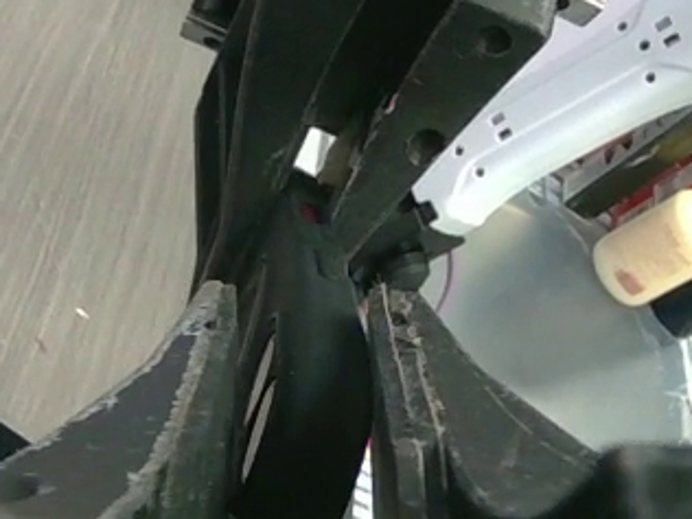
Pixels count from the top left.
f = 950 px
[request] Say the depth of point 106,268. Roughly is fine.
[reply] 599 mm
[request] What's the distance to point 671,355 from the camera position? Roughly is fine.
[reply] 978 mm
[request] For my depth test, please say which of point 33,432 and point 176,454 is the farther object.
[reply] point 33,432
